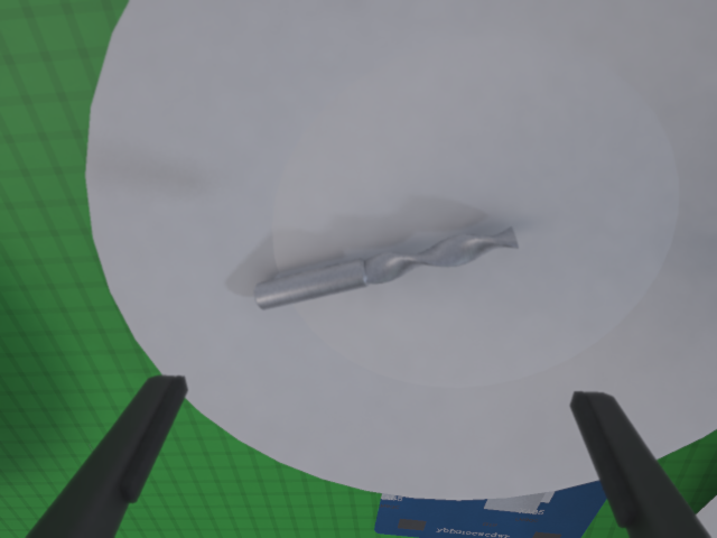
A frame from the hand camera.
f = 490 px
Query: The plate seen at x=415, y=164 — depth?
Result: The depth is 11.6 cm.
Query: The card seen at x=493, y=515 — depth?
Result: The depth is 20.1 cm.
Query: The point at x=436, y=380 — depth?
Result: The depth is 15.5 cm.
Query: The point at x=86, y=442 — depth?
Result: The depth is 18.7 cm.
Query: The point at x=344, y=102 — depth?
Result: The depth is 10.9 cm.
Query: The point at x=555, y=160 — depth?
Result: The depth is 11.4 cm.
